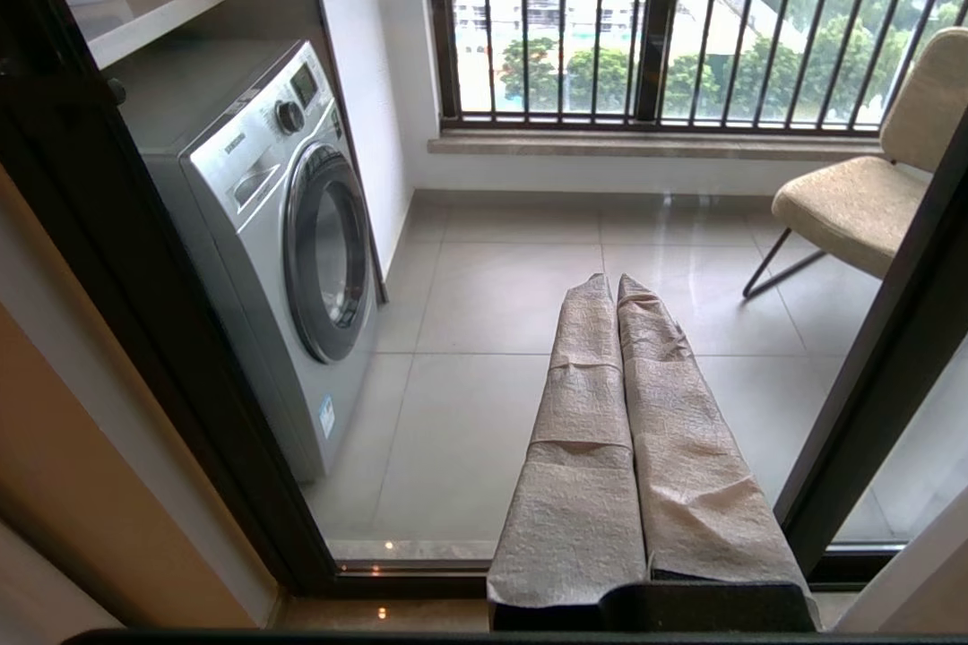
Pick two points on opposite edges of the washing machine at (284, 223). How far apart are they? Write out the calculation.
Physical span ≈ 83.8 cm
Endpoints: (198, 41), (361, 384)
Span in the image = √((361 − 198)² + (384 − 41)²) = 380 px
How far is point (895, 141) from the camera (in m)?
1.84
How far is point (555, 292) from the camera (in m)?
1.91
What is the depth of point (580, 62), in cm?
203.8
